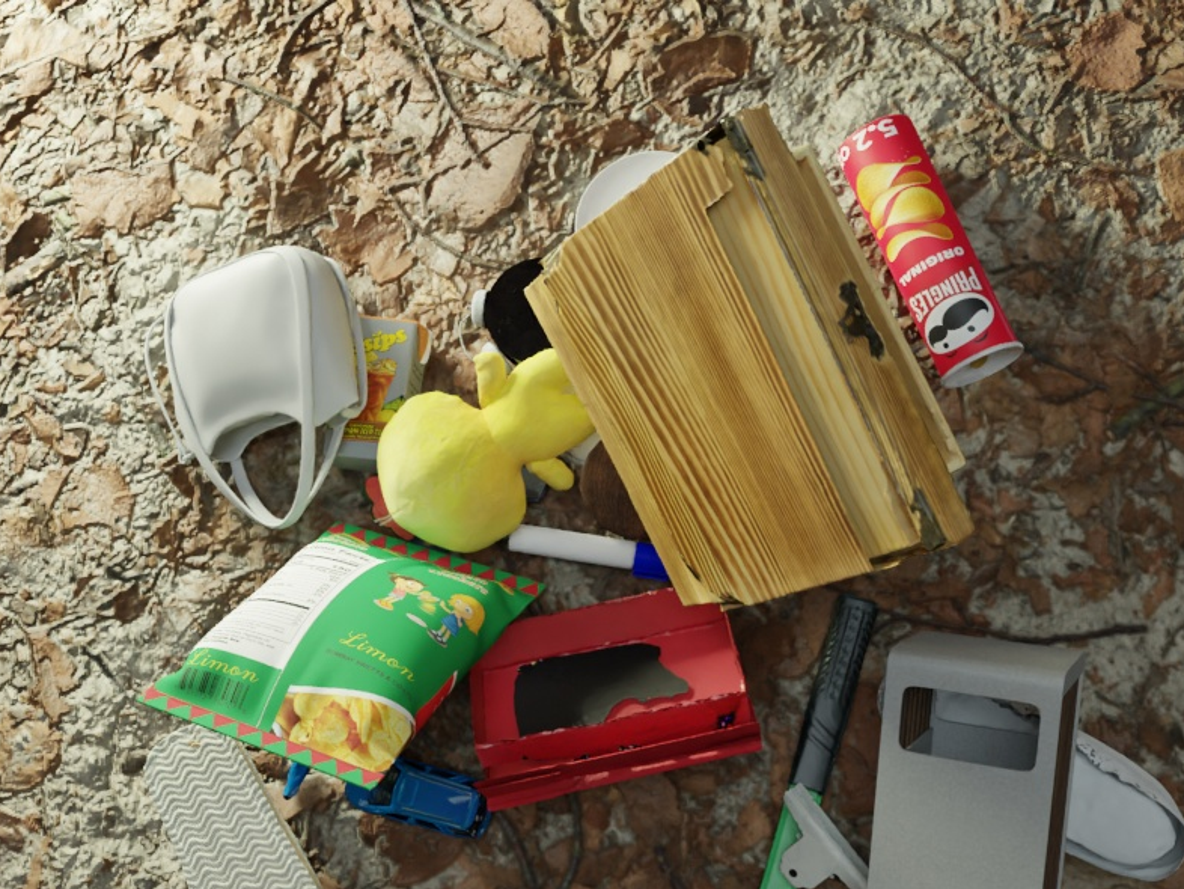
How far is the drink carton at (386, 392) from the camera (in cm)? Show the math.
Edges: (397, 319), (370, 472)
Actual span across the line of sight ~ 13.1 cm
Apparent span = sqrt((397 - 370)**2 + (472 - 319)**2) = 155 px
Focal length ~ 1380 px
Distance from the camera = focal length * actual span / apparent span = 1380 * 13.1 / 155 = 116.6 cm
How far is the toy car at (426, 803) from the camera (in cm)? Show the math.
Edges: (345, 784), (489, 823)
Actual span across the line of sight ~ 11.9 cm
Apparent span = sqrt((489 - 345)**2 + (823 - 784)**2) = 149 px
Distance from the camera = focal length * actual span / apparent span = 1380 * 11.9 / 149 = 110.2 cm
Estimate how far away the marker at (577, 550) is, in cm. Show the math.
Edges: (506, 539), (667, 573)
Actual span across the line of sight ~ 13.5 cm
Apparent span = sqrt((667 - 506)**2 + (573 - 539)**2) = 165 px
Distance from the camera = focal length * actual span / apparent span = 1380 * 13.5 / 165 = 112.9 cm
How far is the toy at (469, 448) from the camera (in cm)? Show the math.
Edges: (383, 523), (578, 396)
Actual span across the line of sight ~ 18.5 cm
Apparent span = sqrt((578 - 383)**2 + (523 - 396)**2) = 233 px
Distance from the camera = focal length * actual span / apparent span = 1380 * 18.5 / 233 = 109.6 cm
